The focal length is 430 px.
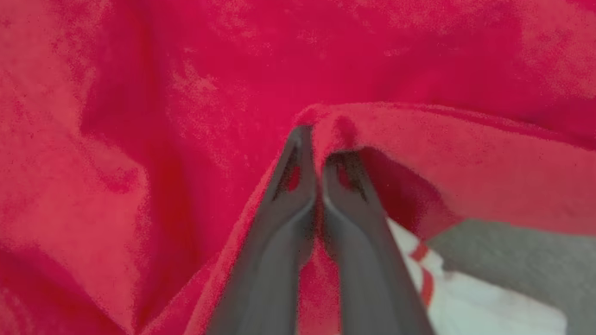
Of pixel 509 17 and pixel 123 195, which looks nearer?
pixel 509 17

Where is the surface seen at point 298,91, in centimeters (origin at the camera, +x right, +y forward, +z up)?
(0.0, 12.9, 2.4)

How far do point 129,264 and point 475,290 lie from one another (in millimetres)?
99

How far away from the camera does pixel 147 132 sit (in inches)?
5.19

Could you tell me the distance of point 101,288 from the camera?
0.12 metres

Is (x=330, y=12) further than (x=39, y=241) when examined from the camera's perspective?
No

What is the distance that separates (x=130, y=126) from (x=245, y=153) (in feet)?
0.12

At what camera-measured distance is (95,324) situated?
0.14m

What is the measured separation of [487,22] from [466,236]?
0.06 metres

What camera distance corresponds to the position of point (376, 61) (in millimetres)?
118

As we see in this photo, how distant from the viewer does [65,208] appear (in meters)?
0.14

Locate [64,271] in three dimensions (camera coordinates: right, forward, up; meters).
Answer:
(-0.072, 0.135, -0.032)

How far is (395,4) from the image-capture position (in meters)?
0.11

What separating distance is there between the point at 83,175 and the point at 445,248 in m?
0.11

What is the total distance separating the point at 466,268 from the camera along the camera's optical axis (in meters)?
0.13

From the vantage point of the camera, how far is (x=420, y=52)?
0.375 ft

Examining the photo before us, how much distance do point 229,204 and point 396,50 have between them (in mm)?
68

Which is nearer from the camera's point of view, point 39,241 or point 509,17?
point 509,17

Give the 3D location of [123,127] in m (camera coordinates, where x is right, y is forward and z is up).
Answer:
(-0.052, 0.128, 0.012)

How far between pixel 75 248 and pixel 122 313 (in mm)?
25

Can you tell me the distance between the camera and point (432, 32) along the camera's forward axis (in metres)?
0.11
